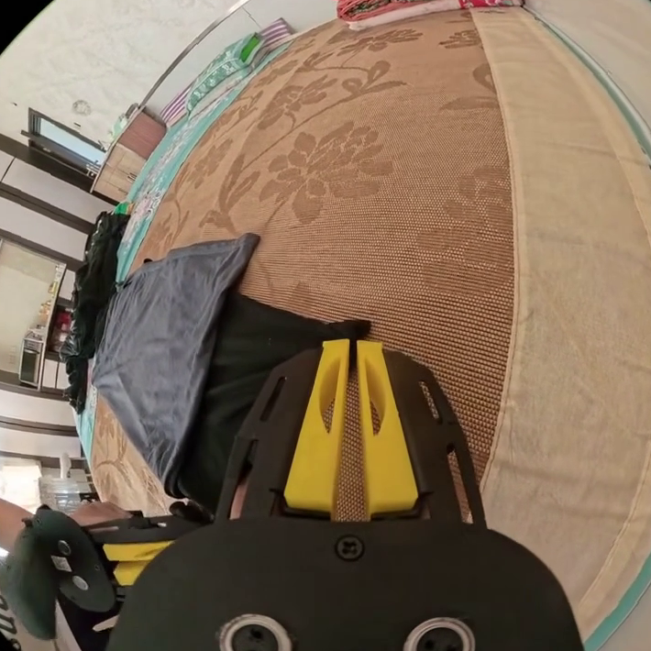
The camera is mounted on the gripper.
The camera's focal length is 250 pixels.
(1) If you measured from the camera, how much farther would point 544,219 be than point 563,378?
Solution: 1.3 inches
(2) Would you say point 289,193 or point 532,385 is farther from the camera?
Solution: point 289,193
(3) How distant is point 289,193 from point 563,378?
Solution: 16.3 inches
